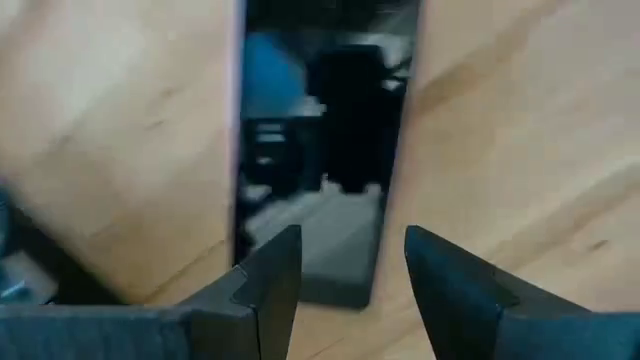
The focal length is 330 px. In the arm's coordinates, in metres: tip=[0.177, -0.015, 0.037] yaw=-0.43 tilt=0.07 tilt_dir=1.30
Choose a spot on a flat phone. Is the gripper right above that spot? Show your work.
Flat phone: pixel (320, 150)
Where the gripper would land: (344, 193)
Error right in the image ≈ -0.012 m
Error up in the image ≈ 0.021 m
Image right, in the arm's axes = (cos(yaw), sin(yaw)) = (cos(-0.43), sin(-0.43)) = (0.909, -0.417)
Image up, in the arm's axes = (-sin(yaw), cos(yaw)) = (0.417, 0.909)
Move = error right × image right + error up × image up = -0.012 × (0.909, -0.417) + 0.021 × (0.417, 0.909) = (-0.002, 0.024) m
Goal = tip + move = (0.177, -0.015) + (-0.002, 0.024) = (0.175, 0.009) m
Distance to move = √((-0.002)² + 0.024²) = 0.024 m
Lined up (within 0.02 m)? 0.024 ≥ 0.02, so no
